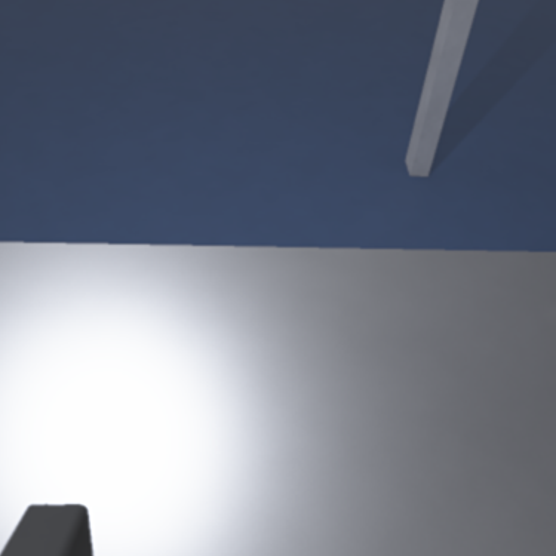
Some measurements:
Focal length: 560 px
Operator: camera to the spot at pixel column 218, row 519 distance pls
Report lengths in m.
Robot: 0.139 meters
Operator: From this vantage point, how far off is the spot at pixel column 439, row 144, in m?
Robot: 1.470 meters
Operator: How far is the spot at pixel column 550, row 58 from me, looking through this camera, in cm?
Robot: 184.8 centimeters
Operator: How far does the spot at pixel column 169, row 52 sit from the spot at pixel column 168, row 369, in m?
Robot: 1.798 meters
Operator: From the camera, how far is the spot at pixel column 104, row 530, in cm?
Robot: 13.6 centimeters
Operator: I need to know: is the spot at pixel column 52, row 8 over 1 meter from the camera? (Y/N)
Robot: Y
